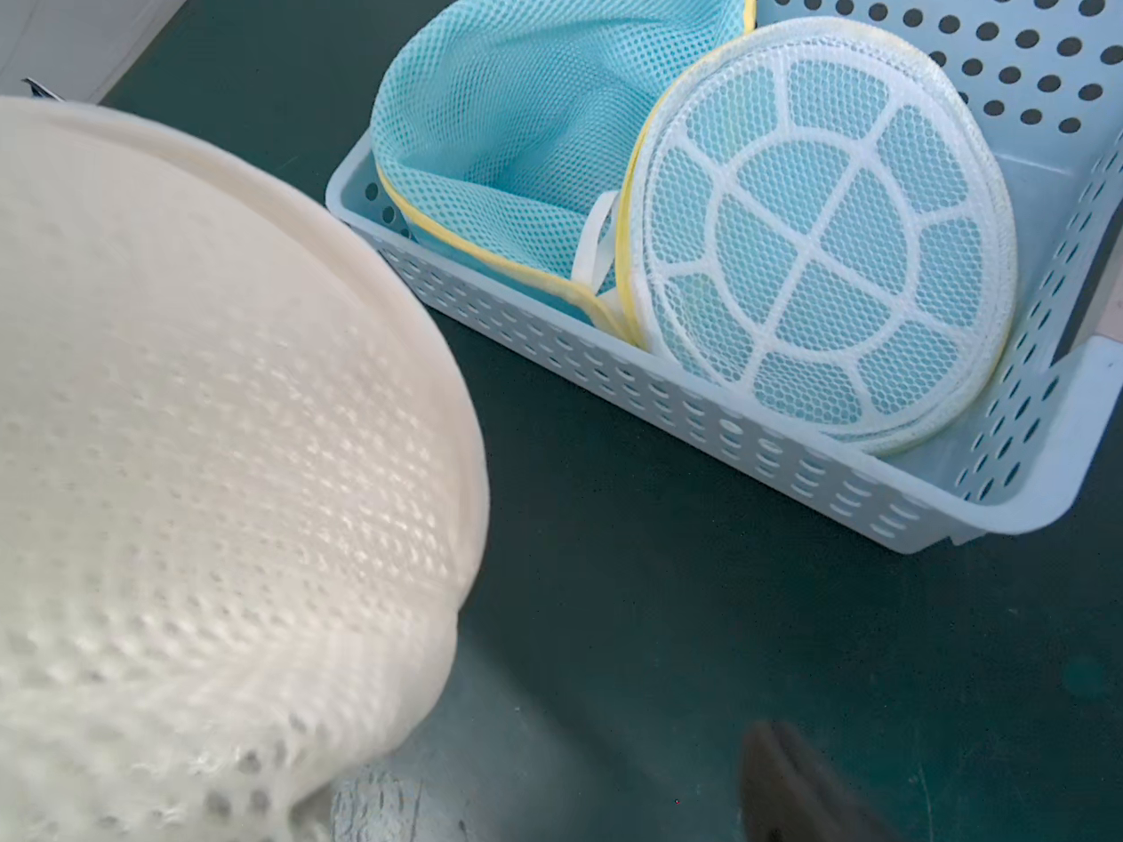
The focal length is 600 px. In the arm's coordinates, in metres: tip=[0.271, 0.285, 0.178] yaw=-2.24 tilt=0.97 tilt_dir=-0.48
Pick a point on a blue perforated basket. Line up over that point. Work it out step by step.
Blue perforated basket: at (1090, 52)
Going straight down, the gripper lands at: (631, 753)
Error right in the picture ~ 0.216 m
Error up in the picture ~ 0.249 m
Picture right, in the arm's axes = (cos(yaw), sin(yaw)) = (cos(-2.24), sin(-2.24)) = (-0.620, -0.784)
Picture up, in the arm's axes = (-sin(yaw), cos(yaw)) = (0.784, -0.620)
Move = error right * picture right + error up * picture up = 0.216 * (-0.620, -0.784) + 0.249 * (0.784, -0.620) = (0.061, -0.324) m
New position = tip + move = (0.271, 0.285) + (0.061, -0.324) = (0.332, -0.039) m
Length of the move = sqrt(0.061**2 + (-0.324)**2) = 0.330 m
Lined up to begin with (within 0.02 m)? 0.330 >= 0.02, so no
